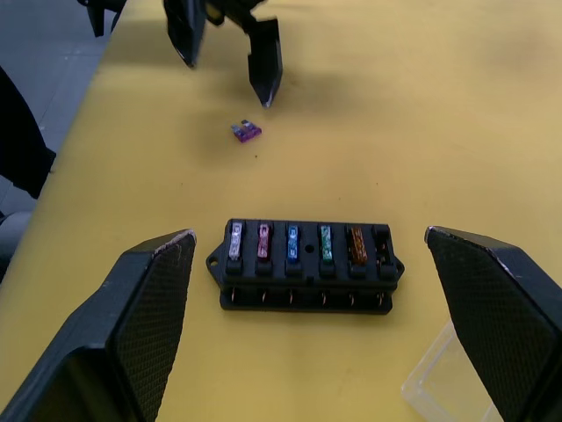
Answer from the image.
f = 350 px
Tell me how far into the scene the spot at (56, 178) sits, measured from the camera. Close to 24.6 centimetres.
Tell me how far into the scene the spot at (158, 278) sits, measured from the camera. Close to 7.3 centimetres.
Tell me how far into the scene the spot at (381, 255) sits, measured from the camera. Close to 18.8 centimetres.
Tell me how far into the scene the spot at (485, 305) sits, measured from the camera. Close to 7.5 centimetres.
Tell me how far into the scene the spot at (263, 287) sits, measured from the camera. Close to 18.2 centimetres.
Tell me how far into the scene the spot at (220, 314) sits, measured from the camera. Close to 19.6 centimetres.
